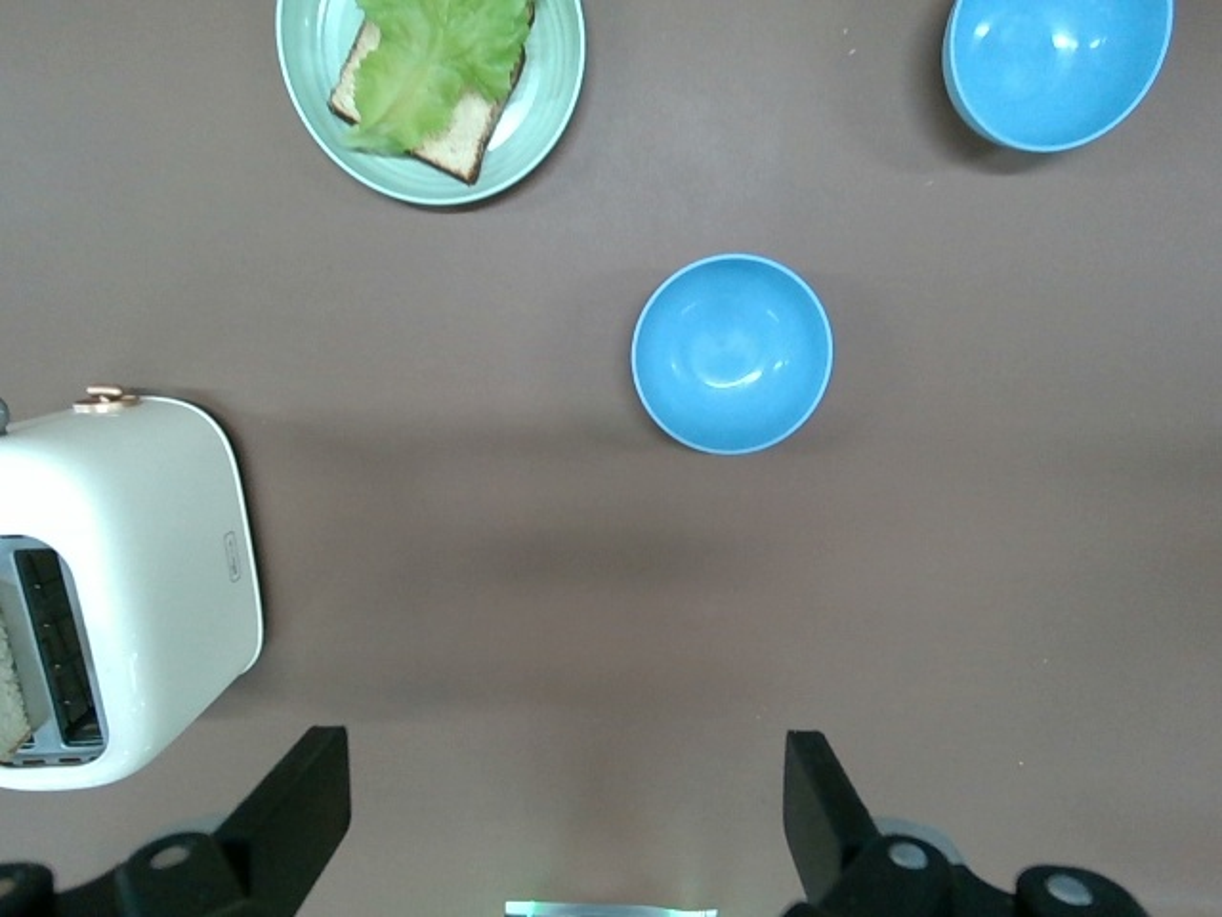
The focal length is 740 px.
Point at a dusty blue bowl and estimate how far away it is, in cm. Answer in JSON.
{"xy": [730, 352], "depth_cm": 53.3}
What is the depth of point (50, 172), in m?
0.52
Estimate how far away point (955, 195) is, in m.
0.52
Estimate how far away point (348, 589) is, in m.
0.59
